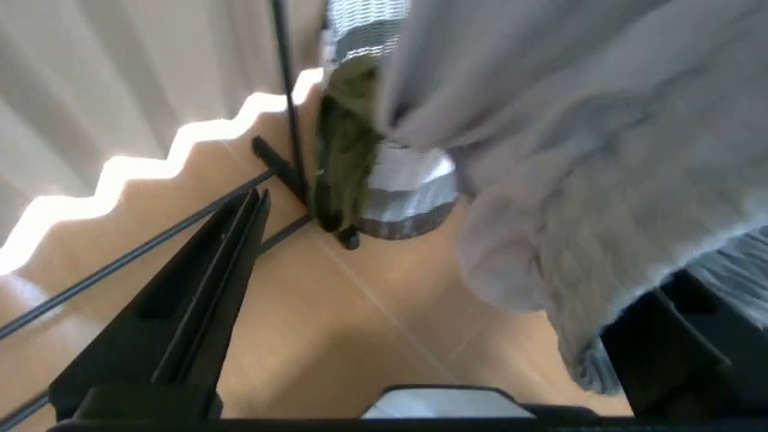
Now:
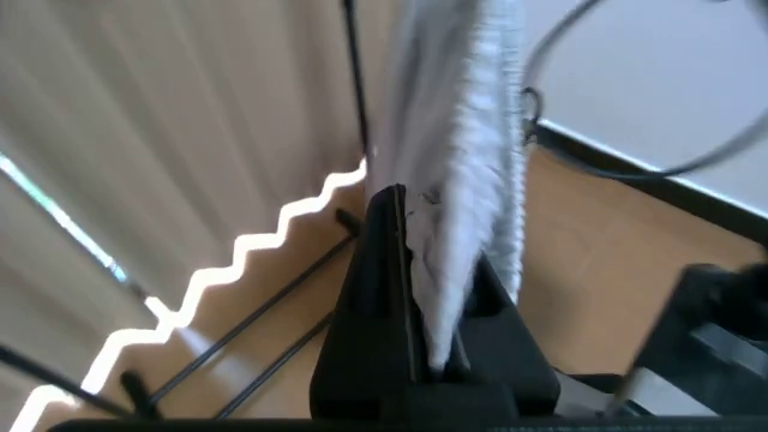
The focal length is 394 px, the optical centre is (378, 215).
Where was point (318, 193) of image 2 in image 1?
[233, 116]
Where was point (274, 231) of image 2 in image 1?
[163, 157]
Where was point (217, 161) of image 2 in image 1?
[53, 32]
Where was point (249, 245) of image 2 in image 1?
[126, 171]
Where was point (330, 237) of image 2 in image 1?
[242, 172]
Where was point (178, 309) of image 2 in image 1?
[6, 246]
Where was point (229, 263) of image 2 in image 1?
[91, 192]
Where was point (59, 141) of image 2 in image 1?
out of view
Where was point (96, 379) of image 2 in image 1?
out of view
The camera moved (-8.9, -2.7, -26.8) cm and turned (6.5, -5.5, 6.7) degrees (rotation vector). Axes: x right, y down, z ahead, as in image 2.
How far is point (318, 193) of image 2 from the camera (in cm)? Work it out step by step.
In image 1: (233, 116)
Lens distortion: small
Without the rotation = (233, 116) rotated by (-6.5, 5.5, -6.7) degrees = (269, 179)
Shift in x = 269 − 318 = -49 px
Pixels from centre = 269 − 378 = -109 px
Depth = (focal length × move right − pixels from centre × move ahead) ÷ shift = (394 × (-8.9) − (-109) × (-26.8)) ÷ (-49) = (-3506.6 − 2921.2) ÷ (-49) = -6427.8 ÷ (-49) = 131.2 cm
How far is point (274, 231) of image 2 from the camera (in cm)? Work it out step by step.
In image 1: (163, 157)
Lens distortion: small
Without the rotation = (163, 157) rotated by (-6.5, 5.5, -6.7) degrees = (209, 226)
Shift in x = 209 − 274 = -65 px
Pixels from centre = 209 − 378 = -169 px
Depth = (focal length × move right − pixels from centre × move ahead) ÷ shift = (394 × (-8.9) − (-169) × (-26.8)) ÷ (-65) = (-3506.6 − 4529.2) ÷ (-65) = -8035.8 ÷ (-65) = 123.6 cm
